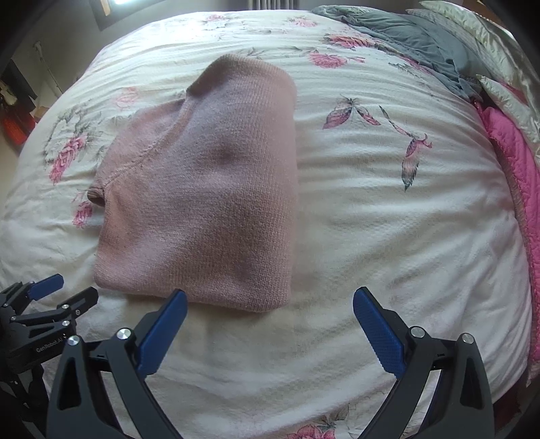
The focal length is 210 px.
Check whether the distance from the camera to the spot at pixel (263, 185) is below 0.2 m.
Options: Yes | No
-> Yes
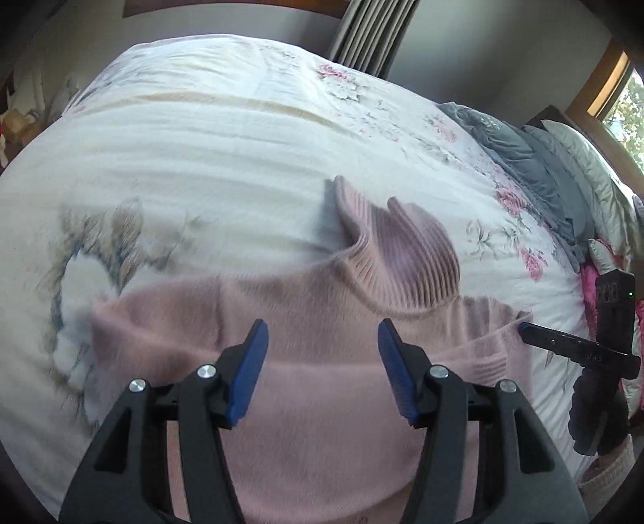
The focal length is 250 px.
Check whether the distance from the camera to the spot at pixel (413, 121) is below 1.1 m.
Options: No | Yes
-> Yes
